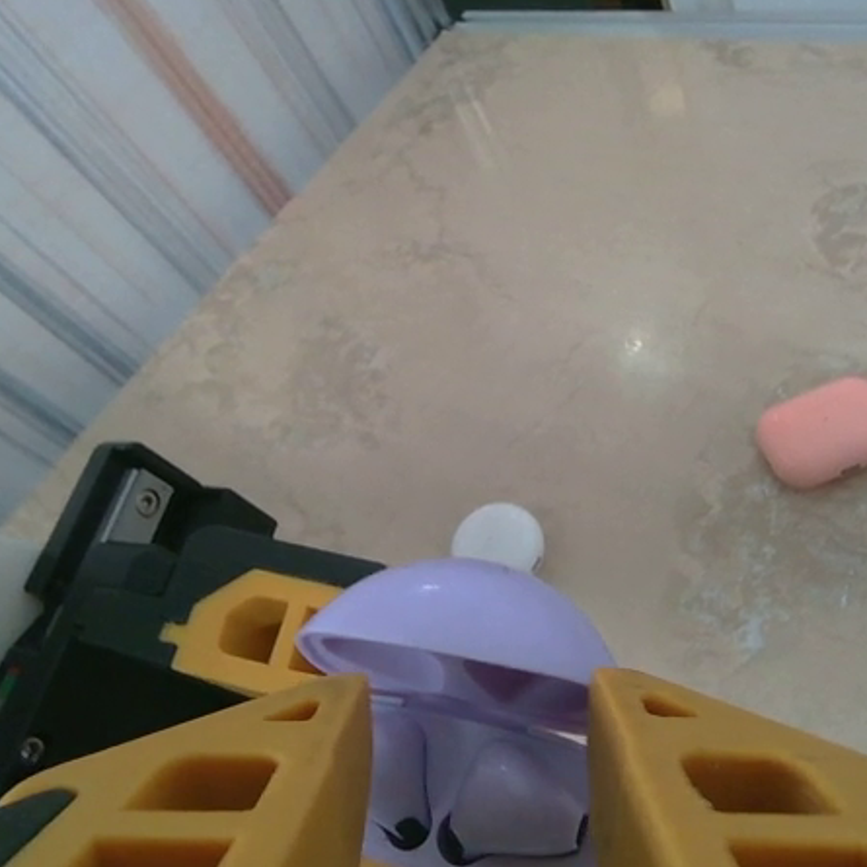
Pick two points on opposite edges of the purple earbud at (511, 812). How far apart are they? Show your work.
Actual size ≈ 1.3 cm
Edge pixels: (505, 744), (515, 854)
Apparent size = √((515 - 505)² + (854 - 744)²) = 110 px
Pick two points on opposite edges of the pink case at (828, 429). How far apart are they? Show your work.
Actual size ≈ 4.3 cm
Edge pixels: (813, 391), (846, 474)
Apparent size = √((846 - 813)² + (474 - 391)²) = 89 px
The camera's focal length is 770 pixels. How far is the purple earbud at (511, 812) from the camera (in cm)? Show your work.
Depth = focal length × actual size / apparent size = 770 × 1.3 / 110 = 9.1 cm
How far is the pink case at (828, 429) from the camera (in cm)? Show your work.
Depth = focal length × actual size / apparent size = 770 × 4.3 / 89 = 37.2 cm
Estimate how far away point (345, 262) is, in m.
0.620
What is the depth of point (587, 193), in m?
0.545
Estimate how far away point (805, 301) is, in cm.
42.3
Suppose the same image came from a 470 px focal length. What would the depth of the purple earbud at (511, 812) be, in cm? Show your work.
Depth = focal length × actual size / apparent size = 470 × 1.3 / 110 = 5.6 cm
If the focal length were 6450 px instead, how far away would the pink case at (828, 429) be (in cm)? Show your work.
Depth = focal length × actual size / apparent size = 6450 × 4.3 / 89 = 311.6 cm
